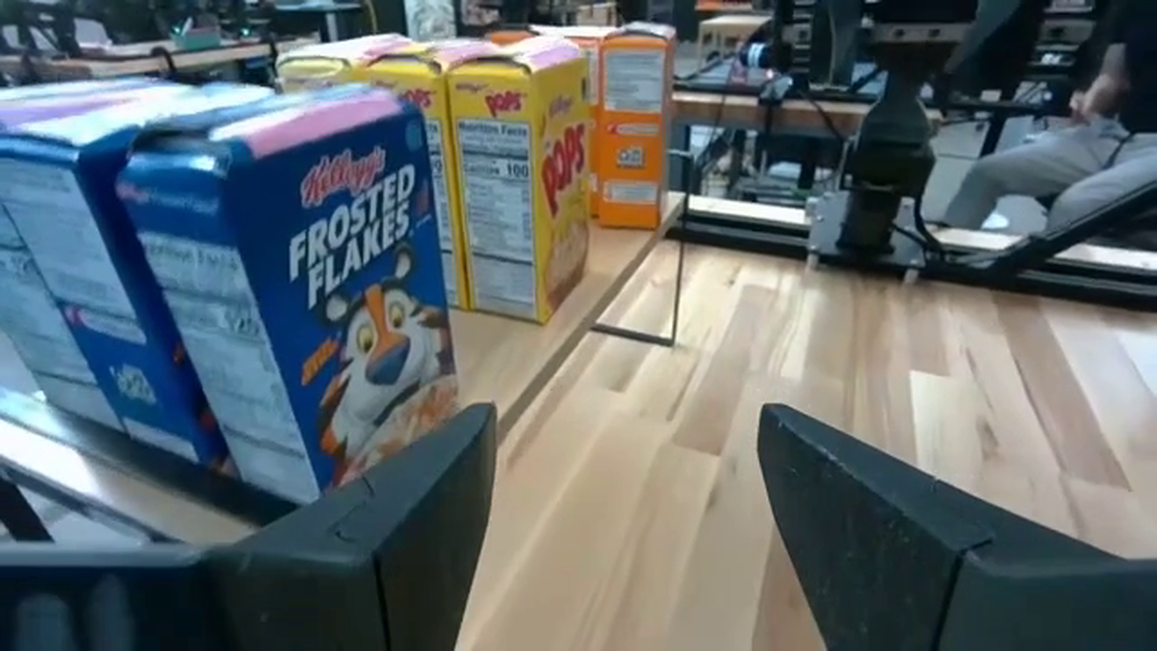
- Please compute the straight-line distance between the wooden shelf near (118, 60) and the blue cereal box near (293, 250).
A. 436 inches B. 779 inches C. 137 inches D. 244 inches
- C.
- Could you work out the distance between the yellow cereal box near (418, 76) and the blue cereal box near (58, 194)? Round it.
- 6 inches
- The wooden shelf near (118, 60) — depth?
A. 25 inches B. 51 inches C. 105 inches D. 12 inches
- C.
